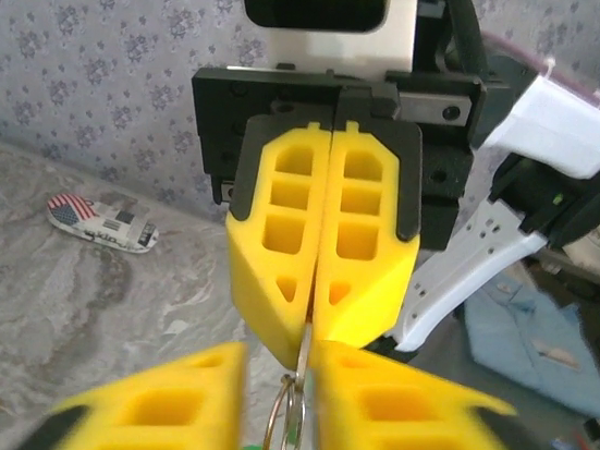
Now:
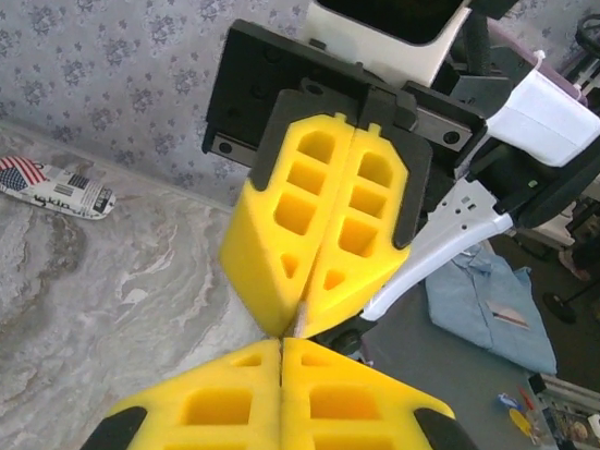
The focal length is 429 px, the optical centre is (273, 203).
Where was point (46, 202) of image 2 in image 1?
[95, 236]
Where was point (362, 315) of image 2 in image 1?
[397, 346]
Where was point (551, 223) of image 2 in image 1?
[596, 258]
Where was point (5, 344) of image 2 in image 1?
[57, 370]
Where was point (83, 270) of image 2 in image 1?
[128, 301]
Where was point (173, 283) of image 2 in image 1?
[213, 315]
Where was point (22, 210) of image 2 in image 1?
[73, 244]
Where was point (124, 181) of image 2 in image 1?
[166, 217]
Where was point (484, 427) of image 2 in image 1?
out of view
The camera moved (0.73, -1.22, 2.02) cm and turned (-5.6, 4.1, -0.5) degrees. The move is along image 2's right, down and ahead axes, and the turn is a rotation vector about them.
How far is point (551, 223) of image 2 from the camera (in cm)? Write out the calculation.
Match in image 1: (596, 258)
Lens distortion: small
Corrected for the turn = (596, 258) rotated by (5.6, -4.1, 0.5) degrees = (548, 217)
Shift in y = 217 - 223 = -6 px, too small to triangulate
Depth ≈ 128.4 cm
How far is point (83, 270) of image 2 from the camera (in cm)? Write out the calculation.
Match in image 1: (128, 301)
Lens distortion: small
Corrected for the turn = (128, 301) rotated by (5.6, -4.1, 0.5) degrees = (95, 258)
Shift in x = 95 - 83 = 12 px
Pixels from centre = 95 - 273 = -178 px
Depth = (focal length · move right - pixels from centre · move ahead) / shift = (429 · 0.73 - (-178) · 2.02) / 12 = (313.17 - (-359.56)) / 12 = 672.73 / 12 = 56.1 cm
